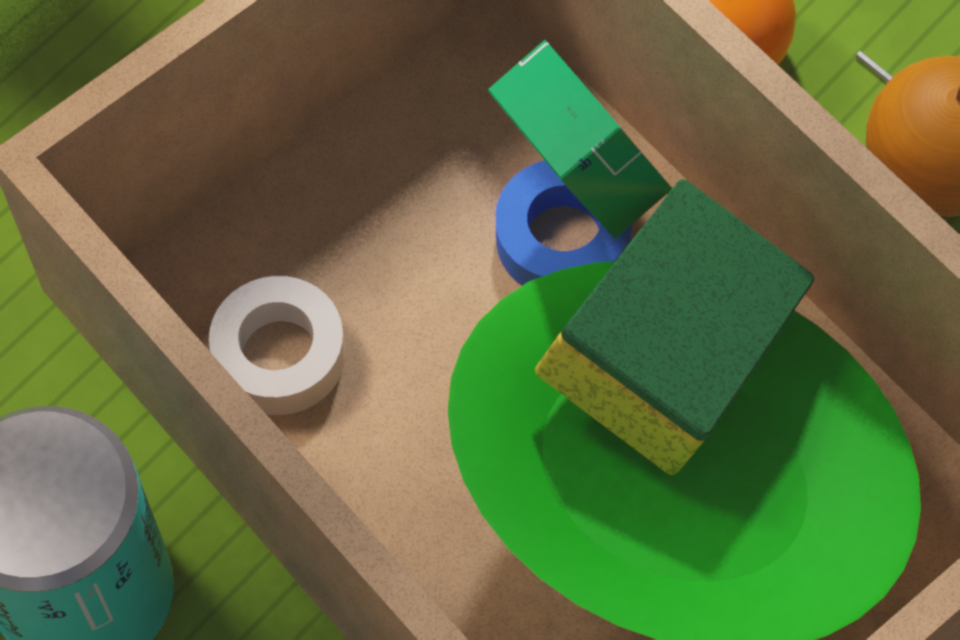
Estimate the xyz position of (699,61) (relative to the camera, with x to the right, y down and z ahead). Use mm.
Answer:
(89, -105, 1004)

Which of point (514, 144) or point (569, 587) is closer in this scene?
point (569, 587)

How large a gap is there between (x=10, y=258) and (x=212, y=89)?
131 mm

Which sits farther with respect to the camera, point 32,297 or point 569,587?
point 32,297

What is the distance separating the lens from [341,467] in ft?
3.399

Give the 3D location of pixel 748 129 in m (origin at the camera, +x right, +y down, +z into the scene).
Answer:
(0.109, -0.077, 1.007)

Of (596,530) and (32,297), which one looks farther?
(32,297)

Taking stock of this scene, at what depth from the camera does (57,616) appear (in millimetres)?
932

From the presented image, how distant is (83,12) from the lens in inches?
44.87

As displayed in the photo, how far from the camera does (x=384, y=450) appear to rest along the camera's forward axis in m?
1.039

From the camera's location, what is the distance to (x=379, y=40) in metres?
1.096

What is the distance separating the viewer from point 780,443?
986 mm

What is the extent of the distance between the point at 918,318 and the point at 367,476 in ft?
0.774

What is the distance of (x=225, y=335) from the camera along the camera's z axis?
3.420 ft

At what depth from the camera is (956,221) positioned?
1084 mm

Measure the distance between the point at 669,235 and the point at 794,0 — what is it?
0.692ft

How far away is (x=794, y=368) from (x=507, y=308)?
0.398ft

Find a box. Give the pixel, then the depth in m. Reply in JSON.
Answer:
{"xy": [579, 140], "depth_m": 0.967}
